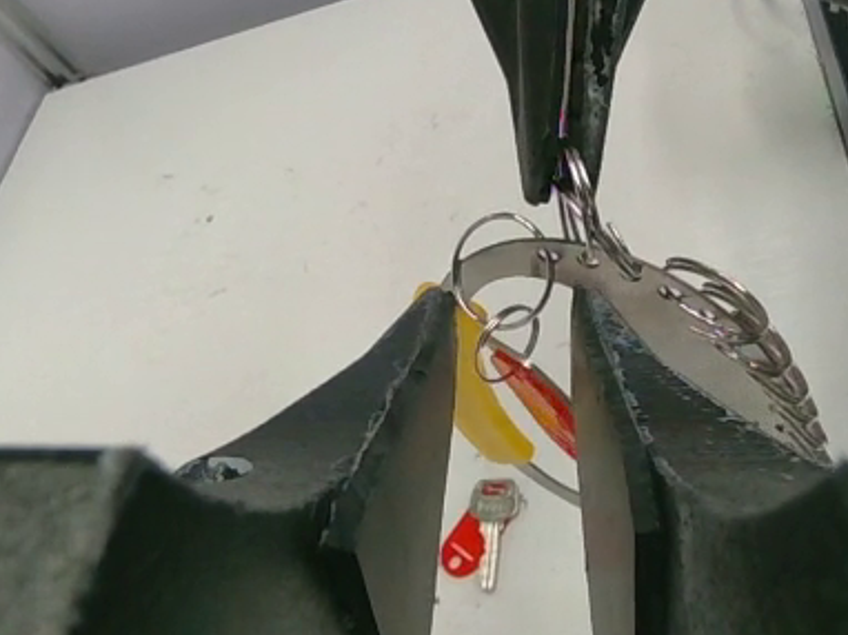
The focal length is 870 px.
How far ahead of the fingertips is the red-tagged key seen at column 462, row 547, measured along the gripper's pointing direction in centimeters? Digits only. 5.9
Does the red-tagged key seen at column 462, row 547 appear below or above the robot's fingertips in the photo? Below.
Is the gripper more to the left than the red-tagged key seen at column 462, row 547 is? Nope.
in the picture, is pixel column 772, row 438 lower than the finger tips Yep.
